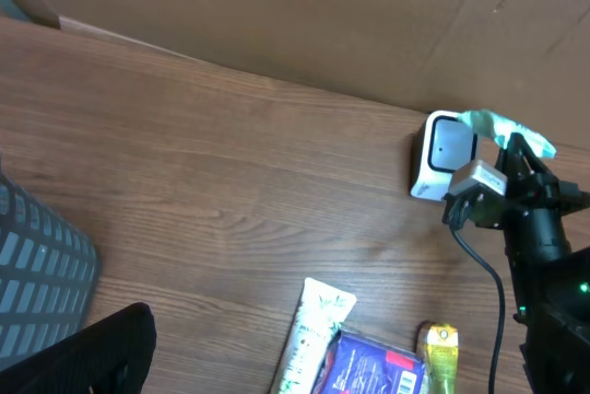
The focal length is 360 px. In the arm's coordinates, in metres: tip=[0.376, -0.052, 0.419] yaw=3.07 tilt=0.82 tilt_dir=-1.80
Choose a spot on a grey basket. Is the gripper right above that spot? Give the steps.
Grey basket: at (40, 257)
Spot straight below the gripper: (281, 325)
Offset right in the image ≈ -0.236 m
Offset up in the image ≈ 0.056 m
Image right, in the arm's axes = (cos(yaw), sin(yaw)) = (cos(3.07), sin(3.07)) = (-0.997, 0.072)
Image up, in the arm's axes = (-sin(yaw), cos(yaw)) = (-0.072, -0.997)
Move = offset right × image right + offset up × image up = -0.236 × (-0.997, 0.072) + 0.056 × (-0.072, -0.997) = (0.231, -0.073) m
Target = tip + move = (0.376, -0.052) + (0.231, -0.073) = (0.607, -0.125) m
Distance to move = √(0.231² + (-0.073)²) = 0.242 m
Lined up (within 0.02 m)? 0.242 ≥ 0.02, so no
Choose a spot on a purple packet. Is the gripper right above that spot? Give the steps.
Purple packet: at (368, 368)
Spot straight below the gripper: (281, 325)
Offset right in the image ≈ 0.108 m
Offset up in the image ≈ -0.049 m
Image right, in the arm's axes = (cos(yaw), sin(yaw)) = (cos(3.07), sin(3.07)) = (-0.997, 0.072)
Image up, in the arm's axes = (-sin(yaw), cos(yaw)) = (-0.072, -0.997)
Move = offset right × image right + offset up × image up = 0.108 × (-0.997, 0.072) + (-0.049) × (-0.072, -0.997) = (-0.104, 0.057) m
Target = tip + move = (0.376, -0.052) + (-0.104, 0.057) = (0.272, 0.005) m
Distance to move = √((-0.104)² + 0.057²) = 0.119 m
Lined up (within 0.02 m)? 0.119 ≥ 0.02, so no
